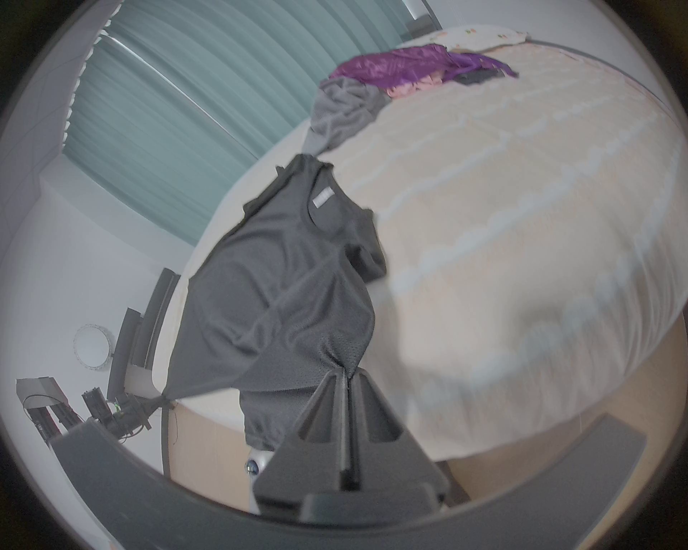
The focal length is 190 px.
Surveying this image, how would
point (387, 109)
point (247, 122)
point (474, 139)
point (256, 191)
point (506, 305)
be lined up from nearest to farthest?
point (506, 305) → point (474, 139) → point (387, 109) → point (256, 191) → point (247, 122)

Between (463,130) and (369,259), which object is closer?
(369,259)

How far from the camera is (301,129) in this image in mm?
795

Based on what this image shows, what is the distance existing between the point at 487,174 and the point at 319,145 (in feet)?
1.11

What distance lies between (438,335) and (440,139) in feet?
0.72

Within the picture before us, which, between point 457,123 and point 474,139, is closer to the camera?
point 474,139

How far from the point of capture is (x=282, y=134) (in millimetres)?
1247

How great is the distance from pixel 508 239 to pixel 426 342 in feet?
0.28

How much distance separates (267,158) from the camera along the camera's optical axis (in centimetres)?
89.7

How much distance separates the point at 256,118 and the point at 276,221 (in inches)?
60.20

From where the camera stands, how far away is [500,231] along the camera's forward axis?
0.10 meters

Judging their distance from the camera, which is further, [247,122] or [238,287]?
[247,122]

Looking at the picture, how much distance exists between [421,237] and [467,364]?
0.308 feet

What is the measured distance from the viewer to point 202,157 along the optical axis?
4.157 ft

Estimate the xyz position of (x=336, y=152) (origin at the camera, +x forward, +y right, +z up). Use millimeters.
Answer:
(322, -14, 240)

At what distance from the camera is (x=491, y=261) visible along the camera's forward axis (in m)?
0.10

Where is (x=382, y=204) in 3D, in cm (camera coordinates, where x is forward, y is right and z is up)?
(17.9, 4.0, 7.1)

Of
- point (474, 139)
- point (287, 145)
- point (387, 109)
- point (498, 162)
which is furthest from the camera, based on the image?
point (287, 145)

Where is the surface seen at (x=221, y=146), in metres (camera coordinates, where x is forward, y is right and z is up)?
(1.233, -1.068, 1.123)

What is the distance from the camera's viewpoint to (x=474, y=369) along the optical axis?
0.260ft

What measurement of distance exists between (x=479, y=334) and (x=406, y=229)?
0.318 feet

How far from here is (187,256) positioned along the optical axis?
6.769ft

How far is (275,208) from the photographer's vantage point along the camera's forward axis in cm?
32.8
